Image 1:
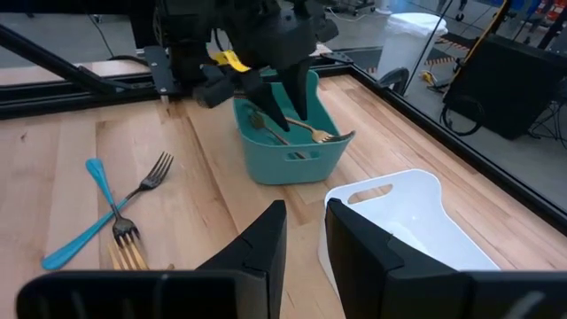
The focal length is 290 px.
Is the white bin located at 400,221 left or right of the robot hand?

right

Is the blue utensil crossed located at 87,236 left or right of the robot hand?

left

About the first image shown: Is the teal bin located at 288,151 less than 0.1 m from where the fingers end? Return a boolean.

false

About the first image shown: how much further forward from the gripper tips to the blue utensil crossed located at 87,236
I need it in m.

0.156 m

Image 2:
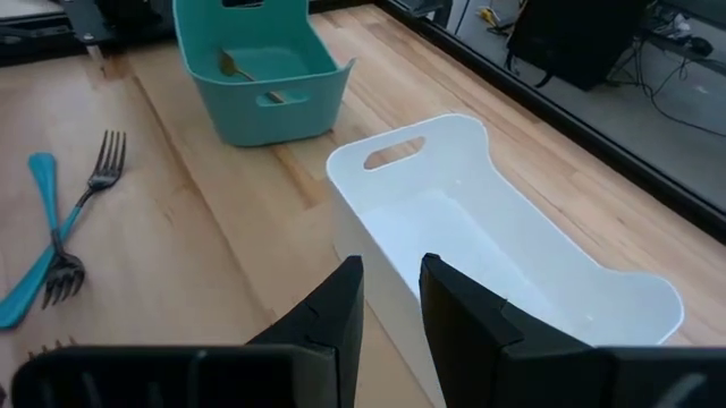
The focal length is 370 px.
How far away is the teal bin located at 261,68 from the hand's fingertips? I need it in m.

0.404 m

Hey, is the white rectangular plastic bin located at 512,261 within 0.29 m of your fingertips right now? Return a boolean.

true

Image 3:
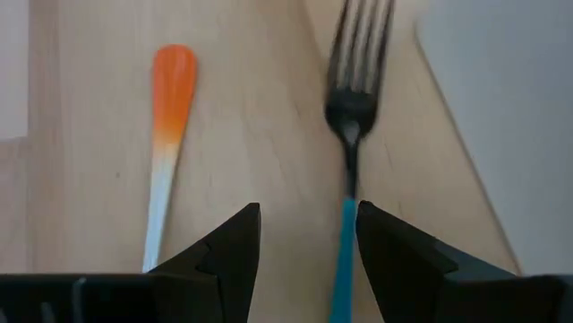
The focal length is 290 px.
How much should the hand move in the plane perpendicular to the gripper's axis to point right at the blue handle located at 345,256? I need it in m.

0.015 m to the right, 0.022 m down

